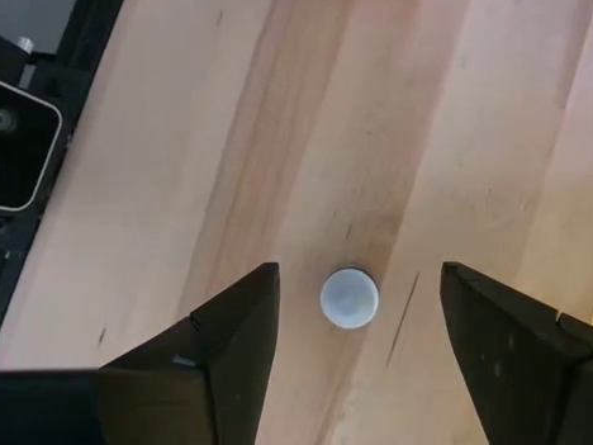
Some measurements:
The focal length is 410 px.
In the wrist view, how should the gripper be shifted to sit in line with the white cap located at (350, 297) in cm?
left by 0.5 cm / down by 1.0 cm
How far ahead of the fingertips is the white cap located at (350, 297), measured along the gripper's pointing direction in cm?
1.0 cm
